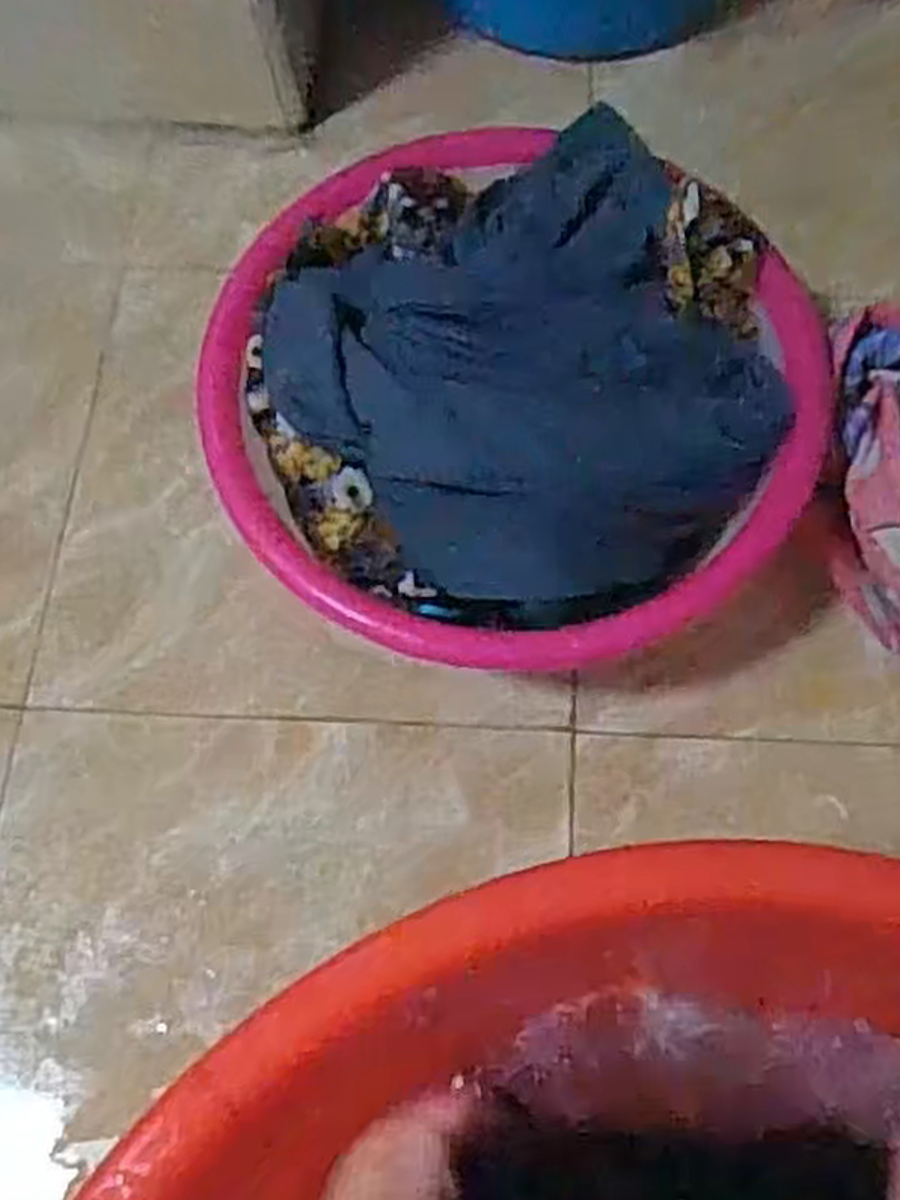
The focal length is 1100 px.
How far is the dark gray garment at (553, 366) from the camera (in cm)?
54.9
